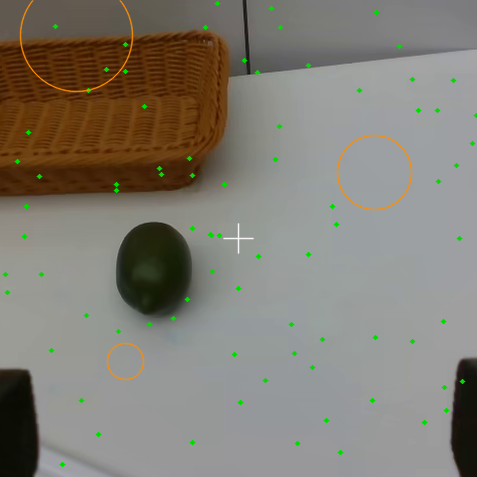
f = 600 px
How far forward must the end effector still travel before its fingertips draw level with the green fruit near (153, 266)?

27.9 cm.

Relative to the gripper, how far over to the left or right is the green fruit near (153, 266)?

Left 5.2 cm.

